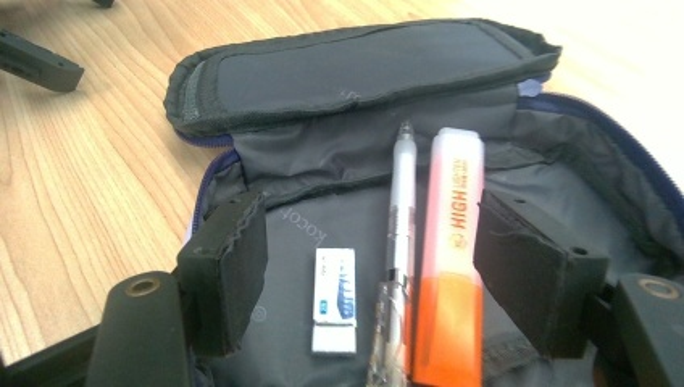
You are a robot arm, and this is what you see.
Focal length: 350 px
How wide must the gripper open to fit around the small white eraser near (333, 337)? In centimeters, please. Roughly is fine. My estimate is 2 centimeters.
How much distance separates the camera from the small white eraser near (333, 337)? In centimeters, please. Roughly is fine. About 14 centimeters.
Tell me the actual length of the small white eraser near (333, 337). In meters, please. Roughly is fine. 0.04 meters end to end.
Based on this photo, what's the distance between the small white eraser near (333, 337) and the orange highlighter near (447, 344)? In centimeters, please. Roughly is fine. Approximately 4 centimeters.
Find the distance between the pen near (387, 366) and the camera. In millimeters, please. It's about 130 millimeters away.
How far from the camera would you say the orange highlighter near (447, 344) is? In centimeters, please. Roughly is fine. 13 centimeters or so.
